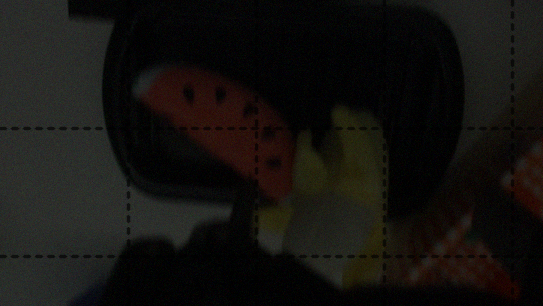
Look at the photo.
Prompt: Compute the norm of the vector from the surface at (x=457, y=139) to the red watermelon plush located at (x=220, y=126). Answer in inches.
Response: Approx. 6.6 in.

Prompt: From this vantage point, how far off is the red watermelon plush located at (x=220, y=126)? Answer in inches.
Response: Approx. 10.9 in.

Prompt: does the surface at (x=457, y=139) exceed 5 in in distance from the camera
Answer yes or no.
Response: Yes.

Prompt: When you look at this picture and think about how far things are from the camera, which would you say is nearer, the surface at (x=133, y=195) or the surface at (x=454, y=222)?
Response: The surface at (x=454, y=222).

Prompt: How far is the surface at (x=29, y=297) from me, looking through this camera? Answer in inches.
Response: Approx. 15.3 in.

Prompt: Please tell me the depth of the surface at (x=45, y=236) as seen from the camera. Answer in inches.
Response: Approx. 14.6 in.

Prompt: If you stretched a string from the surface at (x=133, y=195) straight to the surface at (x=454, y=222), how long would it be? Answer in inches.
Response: Approx. 10.1 in.

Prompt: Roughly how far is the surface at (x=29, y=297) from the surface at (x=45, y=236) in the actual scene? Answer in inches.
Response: Approx. 2.7 in.

